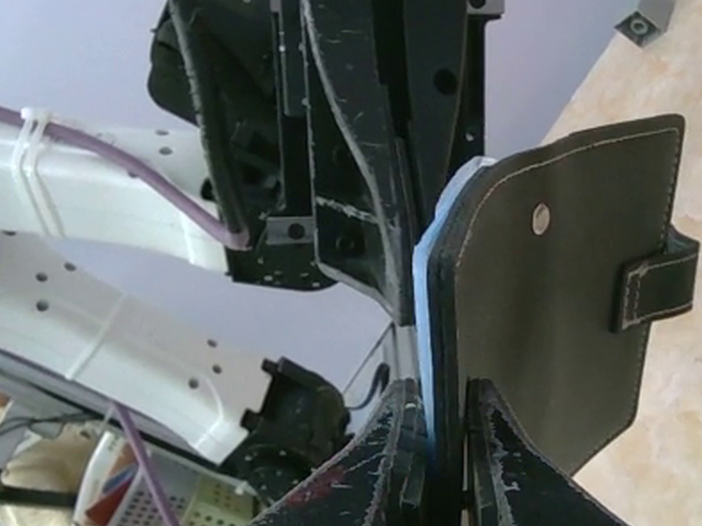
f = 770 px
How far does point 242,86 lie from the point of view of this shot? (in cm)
It's 33.6 centimeters away.
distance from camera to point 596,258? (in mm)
166 millimeters, roughly.
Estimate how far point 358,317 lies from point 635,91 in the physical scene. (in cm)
My estimate is 41.0 centimeters.
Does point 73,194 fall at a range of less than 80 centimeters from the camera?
Yes
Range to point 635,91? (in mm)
Close to 596 millimeters.
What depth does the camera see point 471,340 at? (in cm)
13.5 centimeters or so.
